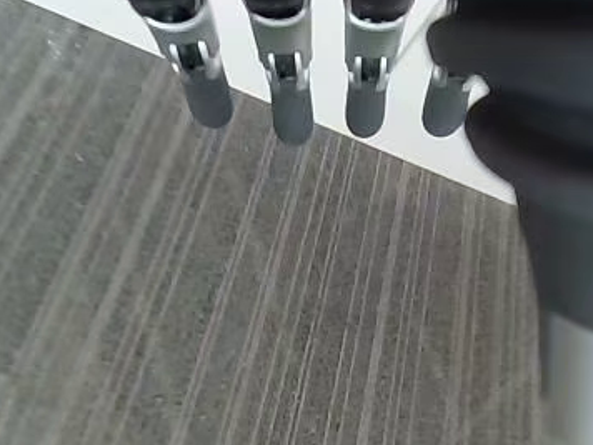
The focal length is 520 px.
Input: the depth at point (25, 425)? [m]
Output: 0.523
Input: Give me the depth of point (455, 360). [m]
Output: 0.667
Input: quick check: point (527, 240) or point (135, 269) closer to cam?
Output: point (527, 240)
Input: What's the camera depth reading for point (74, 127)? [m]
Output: 0.640
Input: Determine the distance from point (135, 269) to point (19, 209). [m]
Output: 0.130
